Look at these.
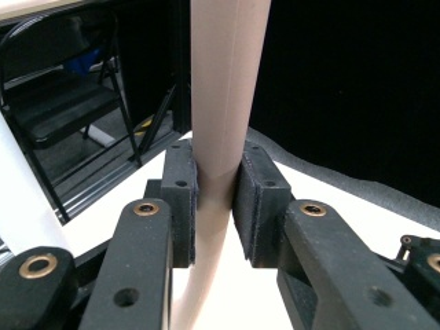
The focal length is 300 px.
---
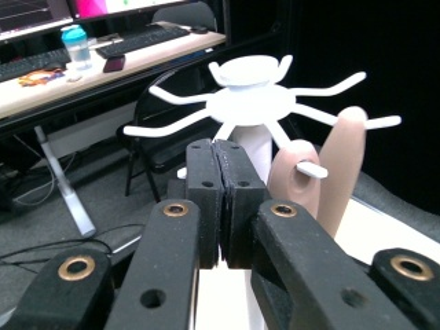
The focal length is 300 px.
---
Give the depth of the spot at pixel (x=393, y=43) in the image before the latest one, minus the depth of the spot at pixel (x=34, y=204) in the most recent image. -23.1 inches.
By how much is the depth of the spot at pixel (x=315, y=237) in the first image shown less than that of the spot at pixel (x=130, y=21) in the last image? 61.0 inches.
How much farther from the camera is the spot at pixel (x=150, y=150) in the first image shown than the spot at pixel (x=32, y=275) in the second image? 13.1 inches.
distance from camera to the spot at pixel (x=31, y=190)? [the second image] Roughly 66.8 inches.
